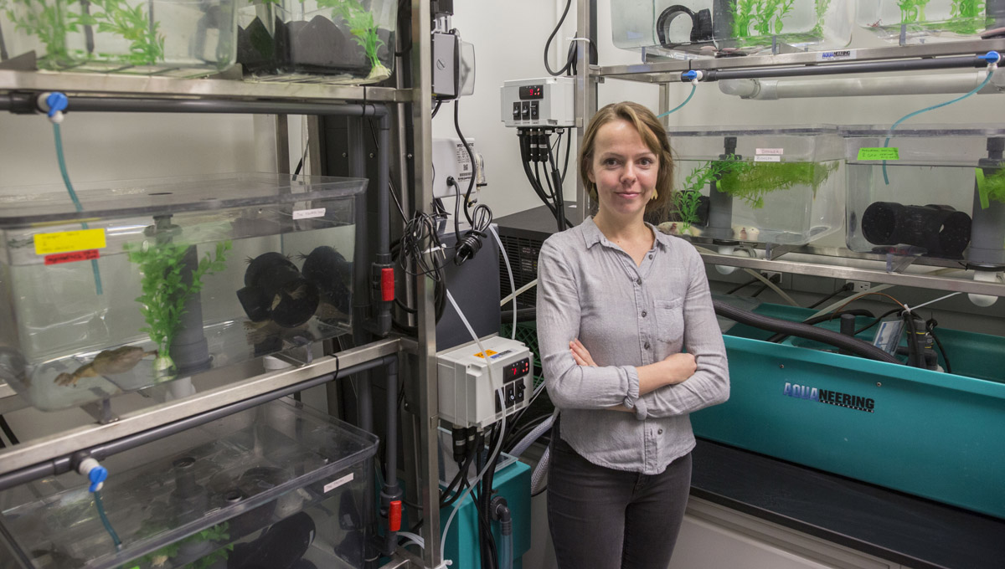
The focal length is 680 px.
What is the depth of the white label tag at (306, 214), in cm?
135.0
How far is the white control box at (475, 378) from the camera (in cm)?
168.2
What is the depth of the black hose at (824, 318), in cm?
197.7
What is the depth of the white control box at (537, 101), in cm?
202.1
